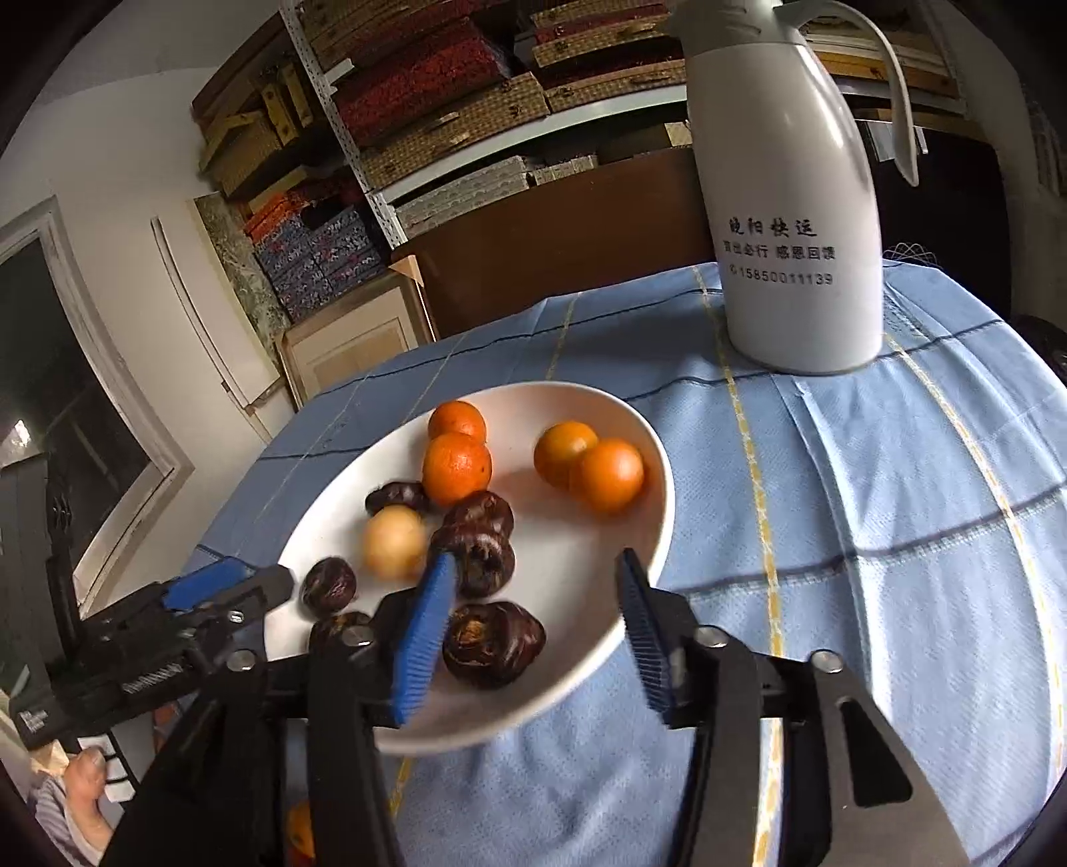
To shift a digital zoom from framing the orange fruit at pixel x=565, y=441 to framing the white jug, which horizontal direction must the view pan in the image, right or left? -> right
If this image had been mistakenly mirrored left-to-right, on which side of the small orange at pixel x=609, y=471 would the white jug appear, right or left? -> left
